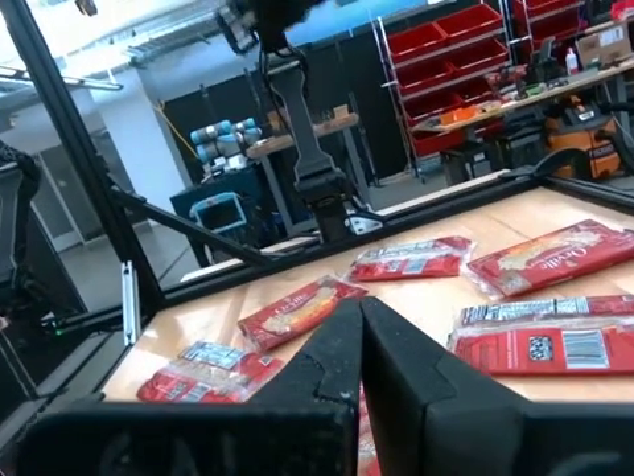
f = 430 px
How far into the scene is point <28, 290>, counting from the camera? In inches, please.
approximately 28.4 inches
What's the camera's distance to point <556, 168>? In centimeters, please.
approximately 70.7 centimeters
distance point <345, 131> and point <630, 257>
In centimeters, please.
approximately 234.8 centimeters
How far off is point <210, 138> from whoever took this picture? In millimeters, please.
approximately 2638 millimeters
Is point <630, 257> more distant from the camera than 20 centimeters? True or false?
true
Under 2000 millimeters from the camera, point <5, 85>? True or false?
false
